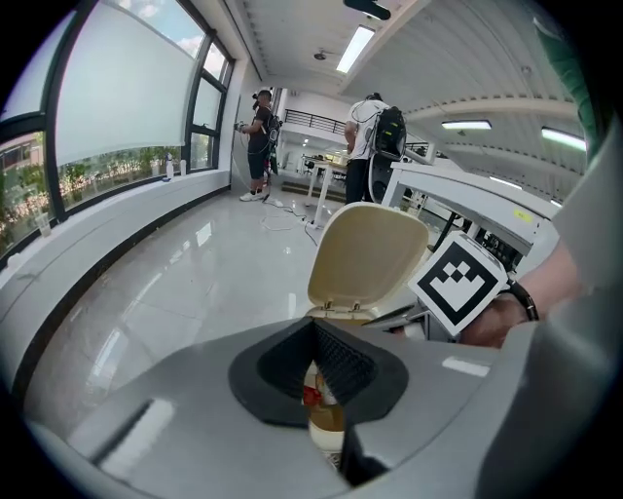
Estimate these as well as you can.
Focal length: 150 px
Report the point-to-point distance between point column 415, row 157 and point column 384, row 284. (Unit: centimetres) From point column 415, row 157 to point column 384, row 284 it is 486 centimetres.
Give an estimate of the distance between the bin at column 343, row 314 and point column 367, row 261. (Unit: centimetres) From the bin at column 343, row 314 to point column 367, row 261 it is 14 centimetres.
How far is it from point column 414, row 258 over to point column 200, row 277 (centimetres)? The real-world distance between point column 414, row 258 and point column 200, row 277 is approximately 100 centimetres.
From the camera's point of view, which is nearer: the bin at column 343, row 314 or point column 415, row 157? The bin at column 343, row 314 and point column 415, row 157 differ in depth, and the closer of them is the bin at column 343, row 314.
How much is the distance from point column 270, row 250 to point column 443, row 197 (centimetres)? The direct distance between point column 270, row 250 and point column 443, row 197 works out to 110 centimetres.
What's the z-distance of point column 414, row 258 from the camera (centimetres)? The z-distance from the camera to point column 414, row 258 is 24 centimetres.
